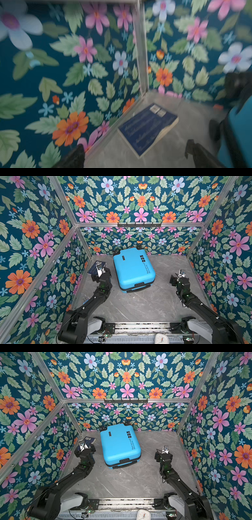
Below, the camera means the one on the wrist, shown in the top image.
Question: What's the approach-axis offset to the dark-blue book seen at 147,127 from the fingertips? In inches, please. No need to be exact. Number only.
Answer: 9

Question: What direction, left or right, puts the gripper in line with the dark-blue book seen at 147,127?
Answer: right

